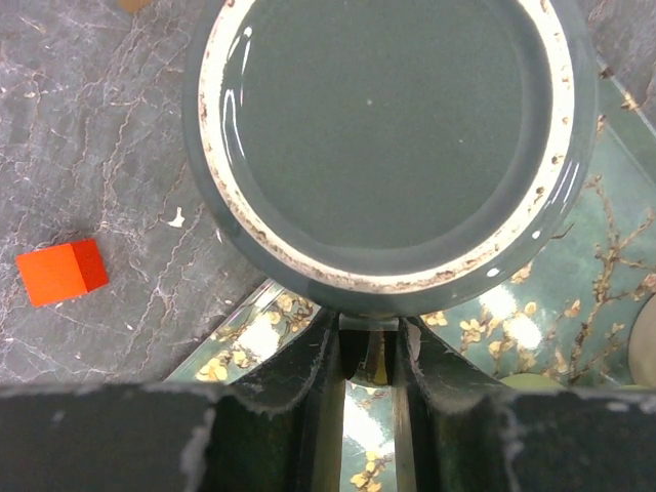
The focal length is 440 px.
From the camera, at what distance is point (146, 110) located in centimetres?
23.9

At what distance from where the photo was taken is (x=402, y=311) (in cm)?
9.0

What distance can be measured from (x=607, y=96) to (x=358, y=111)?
0.229 m

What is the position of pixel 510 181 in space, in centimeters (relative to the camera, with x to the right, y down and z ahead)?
(3.5, -1.2, 8.1)

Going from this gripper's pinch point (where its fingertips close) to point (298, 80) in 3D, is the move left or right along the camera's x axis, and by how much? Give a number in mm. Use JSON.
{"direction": "left", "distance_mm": 19}

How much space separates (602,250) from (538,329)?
2.49 inches

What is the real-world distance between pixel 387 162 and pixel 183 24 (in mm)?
199

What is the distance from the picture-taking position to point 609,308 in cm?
26.0

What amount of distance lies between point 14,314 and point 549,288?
0.972 ft

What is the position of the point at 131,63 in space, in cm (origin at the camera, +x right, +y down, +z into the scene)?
(-9.9, -9.3, 23.6)

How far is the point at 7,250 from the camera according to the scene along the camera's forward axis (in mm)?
242

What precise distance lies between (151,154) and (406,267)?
0.643 feet

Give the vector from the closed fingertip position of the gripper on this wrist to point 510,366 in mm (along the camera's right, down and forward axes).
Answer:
(98, 54, 111)

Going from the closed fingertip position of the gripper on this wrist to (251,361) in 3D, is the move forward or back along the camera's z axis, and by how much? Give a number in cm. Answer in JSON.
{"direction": "forward", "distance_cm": 10.2}

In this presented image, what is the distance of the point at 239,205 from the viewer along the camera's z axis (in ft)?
0.295

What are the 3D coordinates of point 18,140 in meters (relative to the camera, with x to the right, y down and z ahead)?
(-0.154, -0.053, 0.237)

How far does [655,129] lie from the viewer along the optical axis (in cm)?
23.8

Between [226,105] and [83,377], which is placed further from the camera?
[83,377]

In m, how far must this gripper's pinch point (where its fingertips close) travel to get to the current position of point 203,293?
0.130

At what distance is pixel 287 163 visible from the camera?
0.088 meters

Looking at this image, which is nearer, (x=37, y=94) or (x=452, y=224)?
(x=452, y=224)

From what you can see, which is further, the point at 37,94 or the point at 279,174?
the point at 37,94

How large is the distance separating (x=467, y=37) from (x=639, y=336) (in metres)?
0.263

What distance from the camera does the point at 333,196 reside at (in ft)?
0.288

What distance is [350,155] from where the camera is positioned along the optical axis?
8.6cm
